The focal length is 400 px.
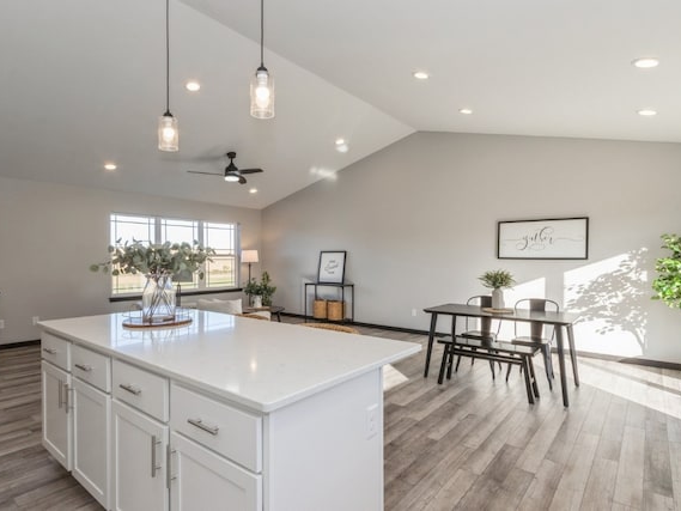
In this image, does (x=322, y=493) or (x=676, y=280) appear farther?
(x=676, y=280)

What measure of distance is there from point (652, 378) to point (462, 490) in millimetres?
3269

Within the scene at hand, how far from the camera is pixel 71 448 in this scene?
210 cm

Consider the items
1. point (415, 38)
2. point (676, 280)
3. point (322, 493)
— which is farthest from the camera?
point (676, 280)

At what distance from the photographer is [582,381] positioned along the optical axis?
13.6 feet

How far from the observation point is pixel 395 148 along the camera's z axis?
22.1 feet

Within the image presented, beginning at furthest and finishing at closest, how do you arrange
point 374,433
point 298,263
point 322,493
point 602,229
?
point 298,263 > point 602,229 > point 374,433 > point 322,493

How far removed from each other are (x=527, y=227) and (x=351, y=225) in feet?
9.87

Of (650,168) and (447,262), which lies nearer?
(650,168)

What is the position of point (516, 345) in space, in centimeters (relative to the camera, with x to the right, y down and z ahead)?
(175, 90, 402)

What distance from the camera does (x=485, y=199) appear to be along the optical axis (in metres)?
5.84

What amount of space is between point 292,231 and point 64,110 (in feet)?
15.3

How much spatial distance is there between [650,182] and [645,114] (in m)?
1.43

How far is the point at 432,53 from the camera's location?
3059 millimetres

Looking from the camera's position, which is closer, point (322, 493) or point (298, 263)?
point (322, 493)

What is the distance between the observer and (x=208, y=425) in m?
1.31

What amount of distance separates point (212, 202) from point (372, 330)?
3935 millimetres

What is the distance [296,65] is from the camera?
13.4 ft

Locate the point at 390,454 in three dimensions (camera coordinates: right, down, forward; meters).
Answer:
(0.33, 1.29, 2.61)

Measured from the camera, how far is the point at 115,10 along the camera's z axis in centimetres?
298

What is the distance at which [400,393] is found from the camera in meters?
3.79

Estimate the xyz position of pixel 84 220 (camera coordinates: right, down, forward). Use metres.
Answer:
(-3.92, -0.53, 6.05)

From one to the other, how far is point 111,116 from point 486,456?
4732 mm
